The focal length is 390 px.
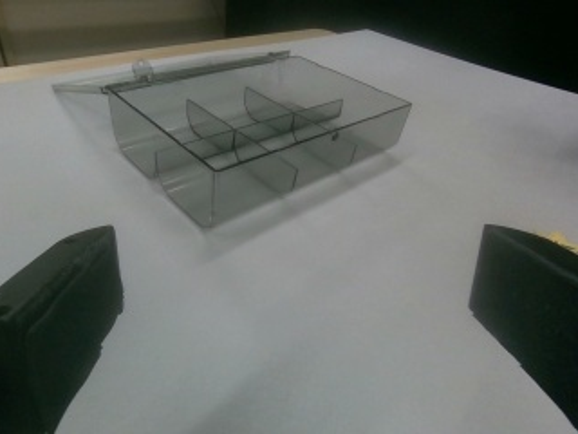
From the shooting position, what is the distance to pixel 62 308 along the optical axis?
6.4 centimetres

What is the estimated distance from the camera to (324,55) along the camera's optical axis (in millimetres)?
523

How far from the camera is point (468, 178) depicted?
0.32 m

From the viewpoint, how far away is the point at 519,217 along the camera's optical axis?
283mm

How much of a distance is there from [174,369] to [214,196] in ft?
0.28

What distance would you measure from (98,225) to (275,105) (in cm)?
16.8

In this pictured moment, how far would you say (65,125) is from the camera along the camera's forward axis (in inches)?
11.29

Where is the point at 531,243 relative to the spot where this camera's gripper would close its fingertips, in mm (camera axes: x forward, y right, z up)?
(-30, 49, 2)

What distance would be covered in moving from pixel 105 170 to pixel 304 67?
200 mm

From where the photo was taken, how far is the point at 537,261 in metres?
0.08

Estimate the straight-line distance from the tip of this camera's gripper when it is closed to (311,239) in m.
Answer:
0.12

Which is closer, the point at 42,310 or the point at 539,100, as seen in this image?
the point at 42,310

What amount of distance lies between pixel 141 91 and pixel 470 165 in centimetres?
26.5

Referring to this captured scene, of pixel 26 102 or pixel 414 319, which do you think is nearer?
pixel 414 319

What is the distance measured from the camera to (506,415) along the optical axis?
0.541ft

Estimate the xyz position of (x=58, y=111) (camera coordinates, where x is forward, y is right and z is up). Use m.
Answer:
(0.301, -0.186, 0.086)

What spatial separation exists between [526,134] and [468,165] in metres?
0.12

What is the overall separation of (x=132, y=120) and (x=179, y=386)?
16.1cm

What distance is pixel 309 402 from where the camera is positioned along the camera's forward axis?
0.15 metres

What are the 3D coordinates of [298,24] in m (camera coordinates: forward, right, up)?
(1.193, 0.028, 0.584)

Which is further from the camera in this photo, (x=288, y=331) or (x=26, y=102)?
(x=26, y=102)

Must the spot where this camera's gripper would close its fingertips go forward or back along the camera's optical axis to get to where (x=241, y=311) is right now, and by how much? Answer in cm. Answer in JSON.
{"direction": "forward", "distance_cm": 6.8}

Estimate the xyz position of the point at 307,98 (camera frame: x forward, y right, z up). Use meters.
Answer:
(0.365, 0.017, 0.109)

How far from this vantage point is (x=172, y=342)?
0.16 metres

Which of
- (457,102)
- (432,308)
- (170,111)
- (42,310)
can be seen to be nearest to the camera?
(42,310)

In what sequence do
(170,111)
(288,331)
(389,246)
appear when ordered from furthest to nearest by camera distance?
(170,111)
(389,246)
(288,331)

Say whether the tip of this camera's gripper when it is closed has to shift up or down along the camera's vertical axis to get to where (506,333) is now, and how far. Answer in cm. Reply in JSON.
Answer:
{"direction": "down", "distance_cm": 1.7}
